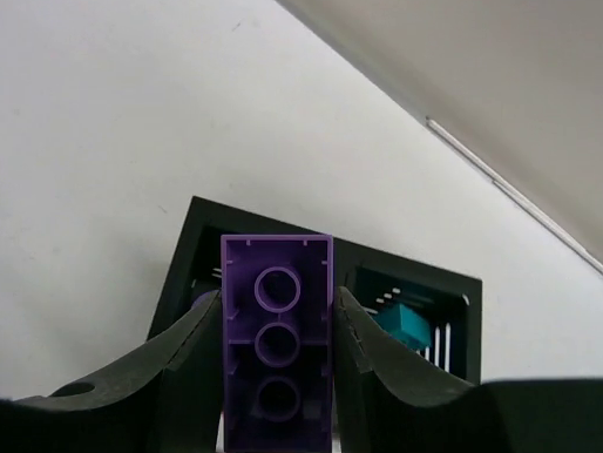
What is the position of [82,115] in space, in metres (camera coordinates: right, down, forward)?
(-0.194, -0.098, 0.409)

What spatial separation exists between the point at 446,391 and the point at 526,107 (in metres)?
0.466

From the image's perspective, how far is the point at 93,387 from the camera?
74 millimetres

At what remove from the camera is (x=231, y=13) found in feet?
1.660

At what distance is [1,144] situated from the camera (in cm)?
37.8

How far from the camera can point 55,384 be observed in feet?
1.049

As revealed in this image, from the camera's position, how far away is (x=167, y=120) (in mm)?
430

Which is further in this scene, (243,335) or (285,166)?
(285,166)

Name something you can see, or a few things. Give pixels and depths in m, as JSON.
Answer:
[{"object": "black bin", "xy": [180, 268], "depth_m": 0.246}, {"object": "purple brick", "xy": [278, 359], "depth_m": 0.128}, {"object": "teal brick", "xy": [402, 328], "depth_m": 0.299}]

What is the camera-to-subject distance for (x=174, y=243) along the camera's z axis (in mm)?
385

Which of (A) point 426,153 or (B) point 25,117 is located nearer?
(B) point 25,117

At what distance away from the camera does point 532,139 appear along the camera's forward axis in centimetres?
48.3

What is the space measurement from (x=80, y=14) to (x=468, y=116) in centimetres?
41.4

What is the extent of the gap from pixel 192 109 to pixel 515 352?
1.253ft

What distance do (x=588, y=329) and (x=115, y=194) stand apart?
18.65 inches

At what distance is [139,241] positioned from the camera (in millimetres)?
377

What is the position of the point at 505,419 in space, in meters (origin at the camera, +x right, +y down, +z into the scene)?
(0.014, 0.014, 0.032)

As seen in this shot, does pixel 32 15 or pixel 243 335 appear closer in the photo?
pixel 243 335
